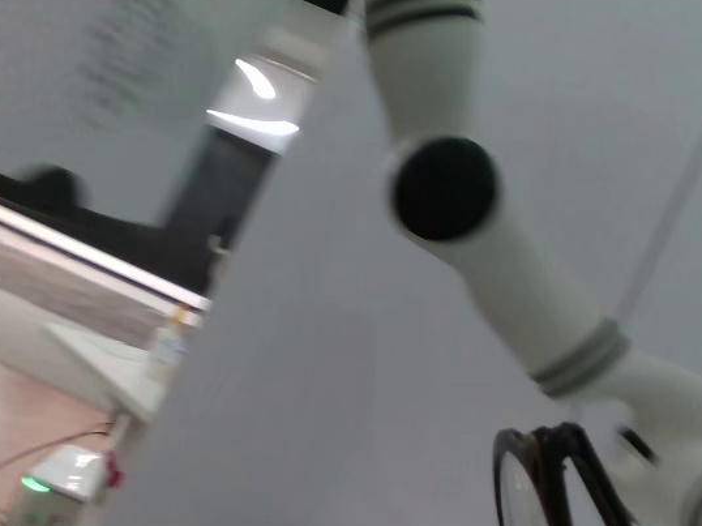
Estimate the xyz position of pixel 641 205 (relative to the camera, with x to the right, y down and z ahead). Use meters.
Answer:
(0.252, -0.050, 0.682)

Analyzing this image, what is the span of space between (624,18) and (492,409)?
36.3cm

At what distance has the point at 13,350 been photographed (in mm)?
3027

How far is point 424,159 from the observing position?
40.0 centimetres

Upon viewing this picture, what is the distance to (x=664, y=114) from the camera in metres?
0.687

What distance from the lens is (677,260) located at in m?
0.678

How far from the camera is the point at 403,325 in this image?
2.274ft

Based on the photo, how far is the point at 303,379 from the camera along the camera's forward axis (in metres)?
0.698

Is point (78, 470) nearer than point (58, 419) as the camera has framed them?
Yes

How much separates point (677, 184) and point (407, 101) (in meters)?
0.364

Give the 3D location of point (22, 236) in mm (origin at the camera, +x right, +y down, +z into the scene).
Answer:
(-1234, -98, 3043)

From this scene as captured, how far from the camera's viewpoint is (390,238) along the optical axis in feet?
2.286

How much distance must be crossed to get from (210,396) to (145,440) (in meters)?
0.069

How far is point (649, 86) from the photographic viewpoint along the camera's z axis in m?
0.690

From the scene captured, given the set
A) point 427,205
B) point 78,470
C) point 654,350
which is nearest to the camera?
point 427,205

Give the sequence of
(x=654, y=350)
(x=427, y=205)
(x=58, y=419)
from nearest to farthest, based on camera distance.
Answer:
1. (x=427, y=205)
2. (x=654, y=350)
3. (x=58, y=419)

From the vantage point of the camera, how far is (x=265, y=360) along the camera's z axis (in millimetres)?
701

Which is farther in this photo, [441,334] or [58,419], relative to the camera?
[58,419]

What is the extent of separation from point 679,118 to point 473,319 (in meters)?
0.251

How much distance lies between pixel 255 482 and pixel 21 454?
2.122 m

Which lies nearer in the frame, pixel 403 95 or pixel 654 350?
pixel 403 95

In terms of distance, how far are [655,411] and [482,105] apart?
343mm

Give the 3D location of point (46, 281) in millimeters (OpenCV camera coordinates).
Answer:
(-1141, 69, 3025)
